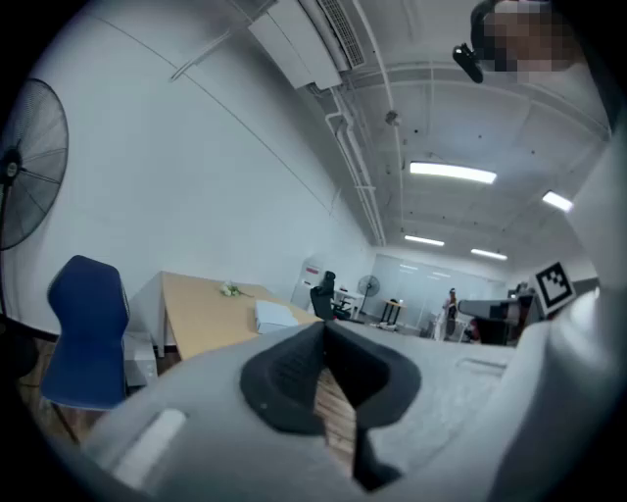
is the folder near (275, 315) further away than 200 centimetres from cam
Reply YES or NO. NO
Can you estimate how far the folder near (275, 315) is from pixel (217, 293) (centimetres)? 46.4 centimetres
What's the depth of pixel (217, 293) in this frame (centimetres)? 88.3 centimetres
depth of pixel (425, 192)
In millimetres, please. 3012 millimetres
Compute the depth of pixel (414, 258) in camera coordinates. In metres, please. 4.626 metres
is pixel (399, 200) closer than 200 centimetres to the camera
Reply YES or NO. NO
